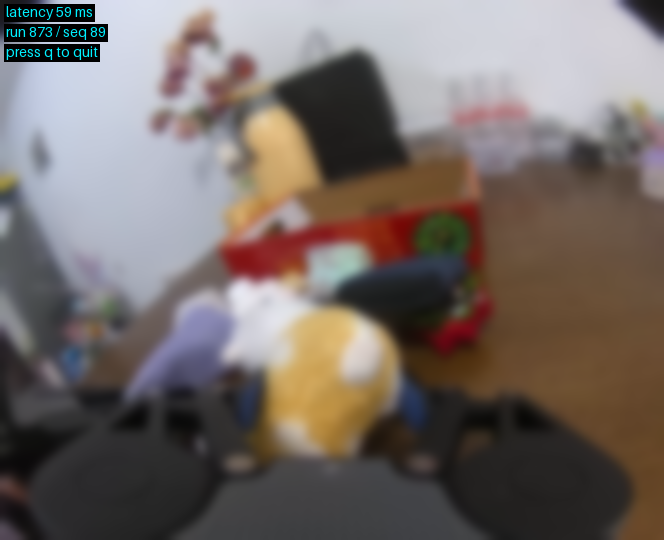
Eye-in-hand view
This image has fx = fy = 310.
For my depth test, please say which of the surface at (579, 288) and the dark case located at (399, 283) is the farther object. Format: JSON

{"answer": "surface at (579, 288)"}

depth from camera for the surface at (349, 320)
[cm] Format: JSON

{"answer_cm": 11.5}

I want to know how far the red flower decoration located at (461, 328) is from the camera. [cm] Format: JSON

{"answer_cm": 19.5}

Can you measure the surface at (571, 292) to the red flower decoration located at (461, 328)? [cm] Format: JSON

{"answer_cm": 12.2}

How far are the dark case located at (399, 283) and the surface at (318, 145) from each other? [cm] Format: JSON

{"answer_cm": 60.0}

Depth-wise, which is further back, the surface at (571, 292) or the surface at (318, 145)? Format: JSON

{"answer": "surface at (318, 145)"}

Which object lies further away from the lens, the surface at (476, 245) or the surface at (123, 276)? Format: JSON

{"answer": "surface at (123, 276)"}

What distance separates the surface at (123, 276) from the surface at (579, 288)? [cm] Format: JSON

{"answer_cm": 192.4}

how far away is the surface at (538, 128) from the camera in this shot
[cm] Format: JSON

{"answer_cm": 49.5}

